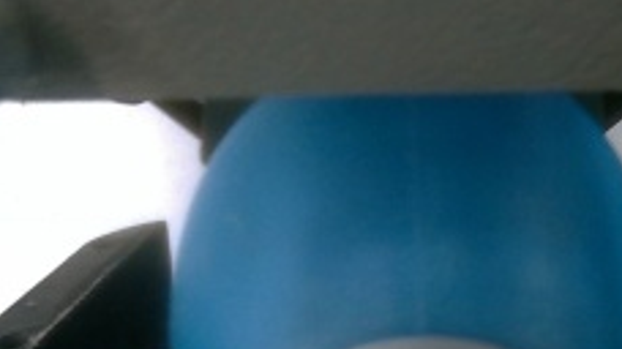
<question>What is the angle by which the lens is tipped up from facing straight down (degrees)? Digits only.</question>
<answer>17</answer>
